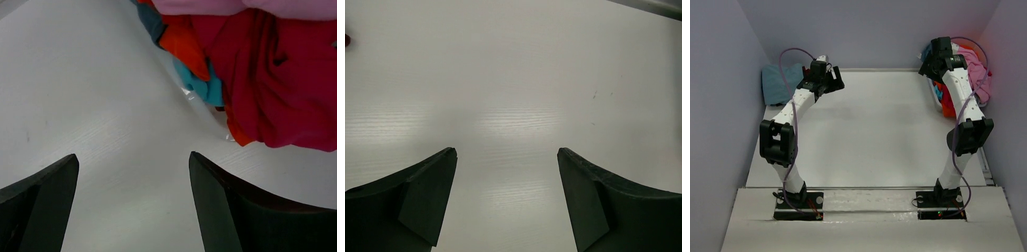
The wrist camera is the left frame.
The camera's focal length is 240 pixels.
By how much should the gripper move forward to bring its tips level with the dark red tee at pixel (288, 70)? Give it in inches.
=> 3
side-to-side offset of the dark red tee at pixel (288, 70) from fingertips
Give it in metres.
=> 0.12 right
